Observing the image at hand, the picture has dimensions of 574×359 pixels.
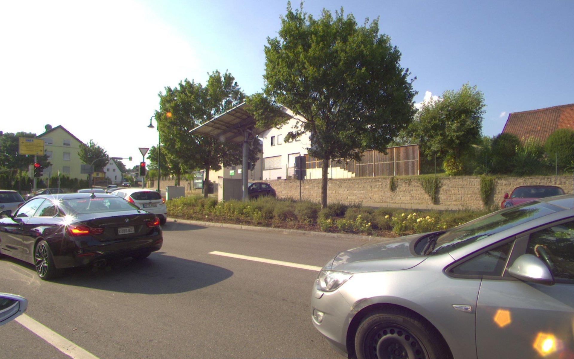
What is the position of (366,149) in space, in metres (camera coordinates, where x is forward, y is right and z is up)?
(9.82, 2.66, 1.15)

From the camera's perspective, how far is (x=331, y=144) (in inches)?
417

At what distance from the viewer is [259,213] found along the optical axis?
1122cm

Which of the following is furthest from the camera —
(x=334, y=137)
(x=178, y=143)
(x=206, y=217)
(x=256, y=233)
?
(x=178, y=143)

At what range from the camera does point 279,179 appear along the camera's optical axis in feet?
112

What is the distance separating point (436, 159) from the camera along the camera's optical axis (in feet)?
69.7

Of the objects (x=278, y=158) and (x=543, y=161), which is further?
(x=278, y=158)

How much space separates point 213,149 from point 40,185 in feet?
142

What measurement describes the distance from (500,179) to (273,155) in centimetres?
2922

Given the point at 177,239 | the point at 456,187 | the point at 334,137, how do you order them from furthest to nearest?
1. the point at 456,187
2. the point at 334,137
3. the point at 177,239

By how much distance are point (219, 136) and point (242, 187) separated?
289 cm

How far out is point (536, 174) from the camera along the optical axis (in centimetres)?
1791

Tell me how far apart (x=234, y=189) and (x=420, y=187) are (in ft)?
46.1

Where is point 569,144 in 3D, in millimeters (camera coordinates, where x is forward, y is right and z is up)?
(16776, 16132, 2238)

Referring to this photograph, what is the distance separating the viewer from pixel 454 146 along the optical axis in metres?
19.9

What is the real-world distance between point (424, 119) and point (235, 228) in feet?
52.3

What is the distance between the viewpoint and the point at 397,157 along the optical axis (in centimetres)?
2555

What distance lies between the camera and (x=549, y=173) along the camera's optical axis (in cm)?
1767

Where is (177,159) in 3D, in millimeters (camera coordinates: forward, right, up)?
(17709, -6632, 1501)

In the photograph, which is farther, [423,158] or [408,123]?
[423,158]

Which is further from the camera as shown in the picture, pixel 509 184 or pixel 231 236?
pixel 509 184

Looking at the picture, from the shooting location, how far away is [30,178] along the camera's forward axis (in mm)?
45620

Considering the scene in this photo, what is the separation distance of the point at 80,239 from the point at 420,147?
74.0 ft
